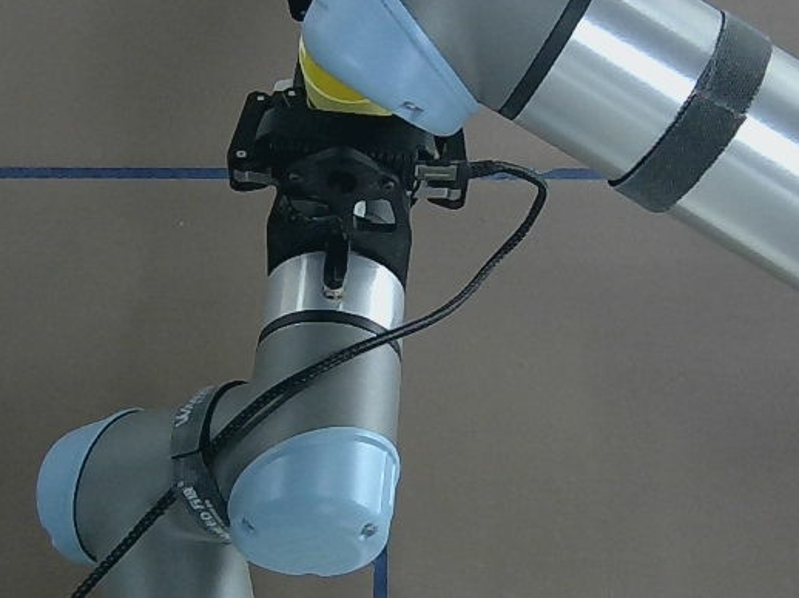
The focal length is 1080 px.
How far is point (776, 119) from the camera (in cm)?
39.0
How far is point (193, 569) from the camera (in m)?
0.53
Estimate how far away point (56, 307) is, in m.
0.85
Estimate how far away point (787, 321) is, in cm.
85.6
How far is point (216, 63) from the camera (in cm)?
93.4
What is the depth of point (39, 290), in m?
0.86
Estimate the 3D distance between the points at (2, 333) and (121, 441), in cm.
35.2
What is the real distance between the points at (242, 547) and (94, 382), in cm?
37.2
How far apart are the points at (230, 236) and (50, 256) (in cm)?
14.5
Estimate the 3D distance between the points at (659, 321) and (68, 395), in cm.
46.4
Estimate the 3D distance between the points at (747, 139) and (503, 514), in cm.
46.4
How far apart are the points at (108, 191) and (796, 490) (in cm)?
59.3
